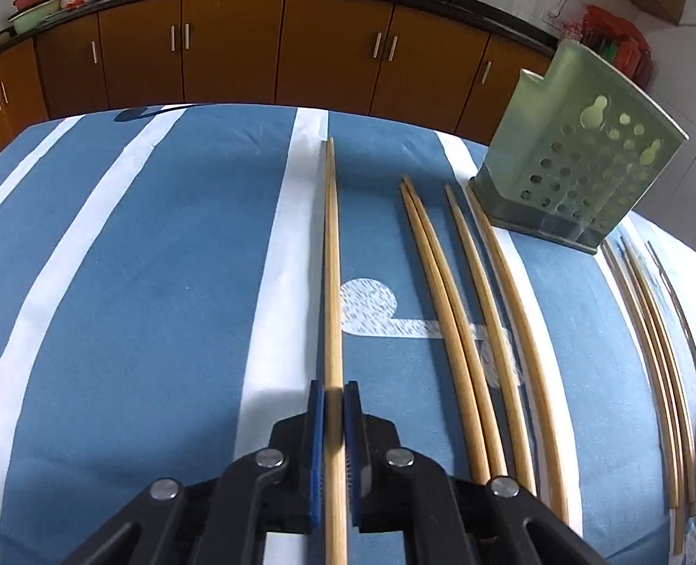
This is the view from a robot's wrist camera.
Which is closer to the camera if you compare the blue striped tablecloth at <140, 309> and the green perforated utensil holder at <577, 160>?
The blue striped tablecloth.
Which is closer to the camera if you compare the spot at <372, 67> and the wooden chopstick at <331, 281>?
The wooden chopstick at <331, 281>.
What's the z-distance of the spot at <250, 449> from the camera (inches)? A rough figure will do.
About 4 in.
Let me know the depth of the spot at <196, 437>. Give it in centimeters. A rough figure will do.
About 11 cm.
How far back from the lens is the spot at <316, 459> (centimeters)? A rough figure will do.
About 7 cm.
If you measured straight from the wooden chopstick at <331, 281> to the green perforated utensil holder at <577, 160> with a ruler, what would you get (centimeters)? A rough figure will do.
About 18 cm.
